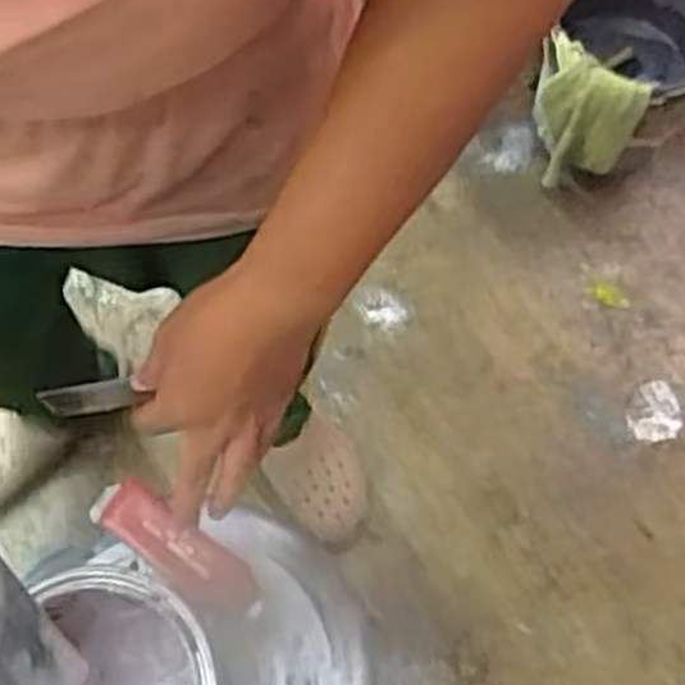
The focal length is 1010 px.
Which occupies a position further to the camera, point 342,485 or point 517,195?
point 517,195

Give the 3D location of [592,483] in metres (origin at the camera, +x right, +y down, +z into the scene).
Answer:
(0.339, 0.191, 1.379)

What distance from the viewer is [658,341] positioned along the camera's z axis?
1478 mm

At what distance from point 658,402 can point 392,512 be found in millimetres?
404

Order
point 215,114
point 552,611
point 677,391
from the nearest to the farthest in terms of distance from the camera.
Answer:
1. point 215,114
2. point 552,611
3. point 677,391

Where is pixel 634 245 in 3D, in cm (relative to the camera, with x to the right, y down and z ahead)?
(43.8, -14.6, 152.5)

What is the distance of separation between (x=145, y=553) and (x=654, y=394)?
0.839 meters

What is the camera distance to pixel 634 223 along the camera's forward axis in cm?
153.2

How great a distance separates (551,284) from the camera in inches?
59.33

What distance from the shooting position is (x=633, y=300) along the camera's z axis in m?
1.501

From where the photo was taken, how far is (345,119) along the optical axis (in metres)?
0.478

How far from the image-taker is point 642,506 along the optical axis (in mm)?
1377

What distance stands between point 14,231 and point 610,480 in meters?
0.969

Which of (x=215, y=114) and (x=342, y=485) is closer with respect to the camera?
(x=215, y=114)

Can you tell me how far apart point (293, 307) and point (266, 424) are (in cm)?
10.8

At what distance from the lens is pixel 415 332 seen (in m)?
1.453

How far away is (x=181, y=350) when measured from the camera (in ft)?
1.866

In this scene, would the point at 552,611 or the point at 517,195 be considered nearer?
the point at 552,611

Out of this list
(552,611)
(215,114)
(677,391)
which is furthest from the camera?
(677,391)

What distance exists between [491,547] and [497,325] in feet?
1.066

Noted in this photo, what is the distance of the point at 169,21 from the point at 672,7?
1214 millimetres

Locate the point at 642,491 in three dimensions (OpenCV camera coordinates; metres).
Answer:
(0.407, 0.202, 1.383)

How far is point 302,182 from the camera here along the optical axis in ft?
1.615
